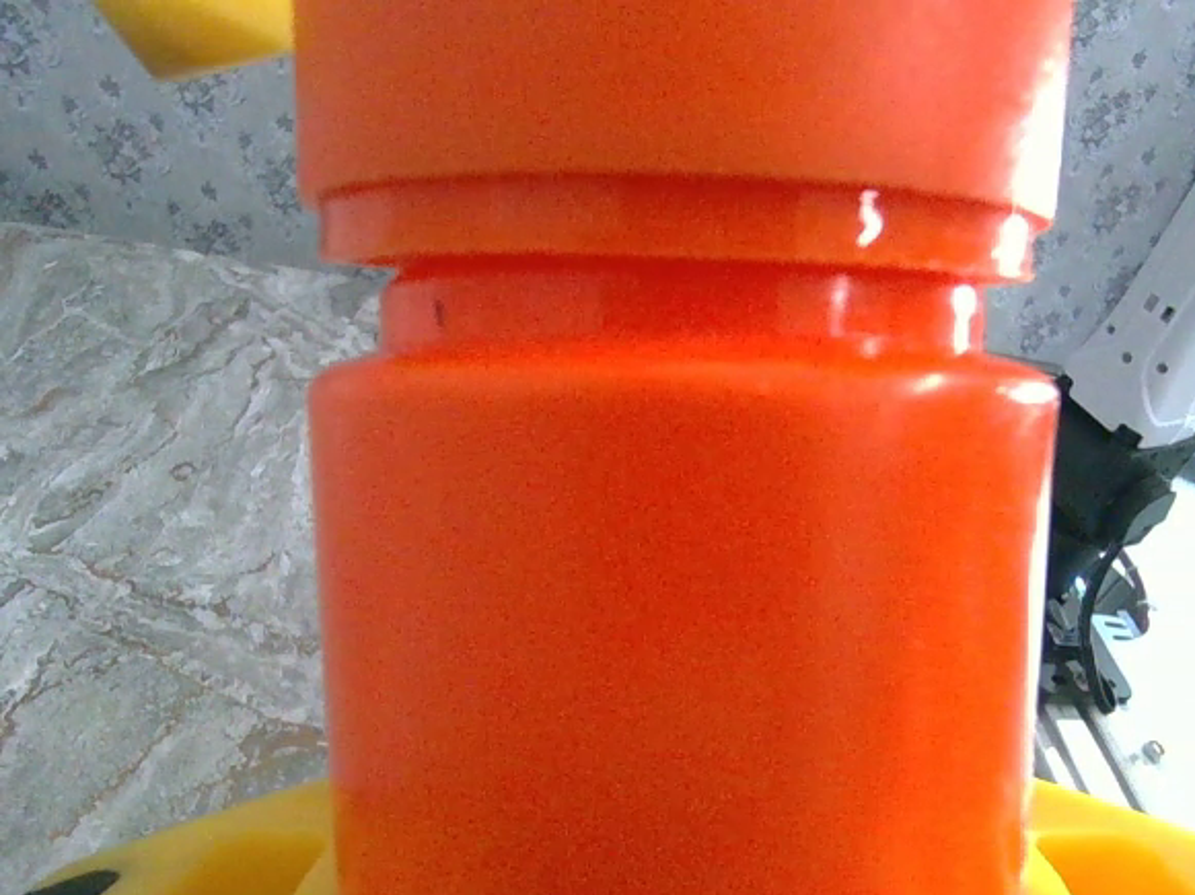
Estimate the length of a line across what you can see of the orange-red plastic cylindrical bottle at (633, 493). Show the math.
True size ~ 4.9 cm
Edge pixels: (315, 493), (1047, 493)
Apparent size = 1047 - 315 = 732 px
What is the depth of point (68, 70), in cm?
56.1
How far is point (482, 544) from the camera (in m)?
0.048
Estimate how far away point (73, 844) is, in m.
0.289
